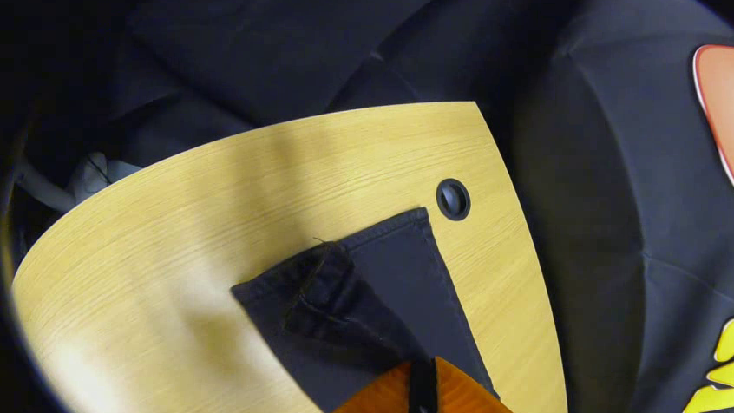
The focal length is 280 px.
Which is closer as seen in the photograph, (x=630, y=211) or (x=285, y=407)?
(x=285, y=407)

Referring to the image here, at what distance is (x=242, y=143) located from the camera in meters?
0.225

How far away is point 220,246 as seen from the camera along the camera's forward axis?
19.8 centimetres

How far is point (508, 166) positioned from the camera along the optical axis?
0.398 m

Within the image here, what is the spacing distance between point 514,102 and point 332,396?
0.475 meters

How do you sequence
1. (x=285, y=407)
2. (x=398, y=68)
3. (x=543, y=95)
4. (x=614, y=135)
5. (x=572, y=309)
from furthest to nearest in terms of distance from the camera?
(x=398, y=68)
(x=572, y=309)
(x=543, y=95)
(x=614, y=135)
(x=285, y=407)

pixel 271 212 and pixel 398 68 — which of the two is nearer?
pixel 271 212

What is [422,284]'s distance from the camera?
260 millimetres

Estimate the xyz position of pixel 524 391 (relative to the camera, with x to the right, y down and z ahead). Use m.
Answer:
(0.253, 0.353, 0.313)

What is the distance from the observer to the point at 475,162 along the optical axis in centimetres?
36.4

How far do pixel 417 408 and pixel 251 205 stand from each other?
7.88 inches

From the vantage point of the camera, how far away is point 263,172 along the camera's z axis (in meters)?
0.229

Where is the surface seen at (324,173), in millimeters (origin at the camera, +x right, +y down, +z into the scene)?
(-40, -35, 255)

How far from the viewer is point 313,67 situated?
515 millimetres

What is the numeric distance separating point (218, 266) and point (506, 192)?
385 millimetres

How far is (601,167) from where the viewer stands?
0.267 meters

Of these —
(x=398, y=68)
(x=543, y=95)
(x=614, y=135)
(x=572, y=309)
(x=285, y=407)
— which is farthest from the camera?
(x=398, y=68)

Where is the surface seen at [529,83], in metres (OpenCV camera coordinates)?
(0.215, -0.216, 0.318)

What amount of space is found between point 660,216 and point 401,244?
0.344 meters

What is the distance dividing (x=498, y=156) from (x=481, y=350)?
0.327m

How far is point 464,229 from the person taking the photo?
1.055ft

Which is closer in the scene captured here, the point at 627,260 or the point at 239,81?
the point at 627,260

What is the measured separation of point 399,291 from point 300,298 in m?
0.093
